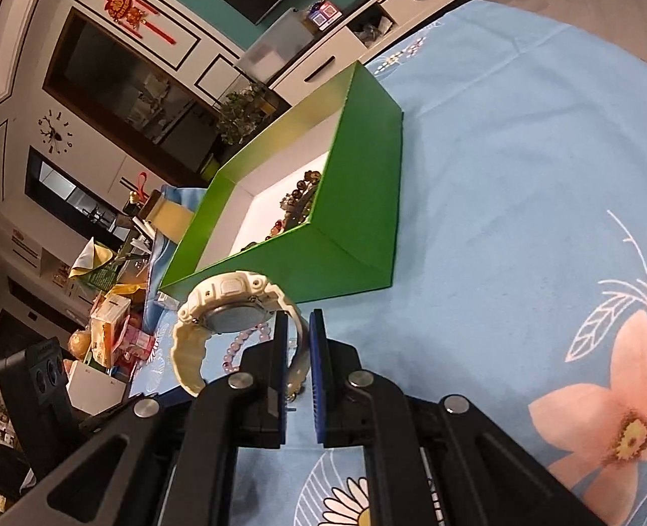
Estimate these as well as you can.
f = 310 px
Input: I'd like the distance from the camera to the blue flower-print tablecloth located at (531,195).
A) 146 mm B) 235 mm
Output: A
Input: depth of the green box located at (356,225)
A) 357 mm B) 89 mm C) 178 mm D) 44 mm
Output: C
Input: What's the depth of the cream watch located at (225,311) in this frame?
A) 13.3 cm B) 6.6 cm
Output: A
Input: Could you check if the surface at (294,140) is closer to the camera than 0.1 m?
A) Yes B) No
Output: B
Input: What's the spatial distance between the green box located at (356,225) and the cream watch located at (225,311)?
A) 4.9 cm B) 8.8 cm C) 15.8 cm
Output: B
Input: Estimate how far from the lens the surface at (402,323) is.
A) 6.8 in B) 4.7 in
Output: A
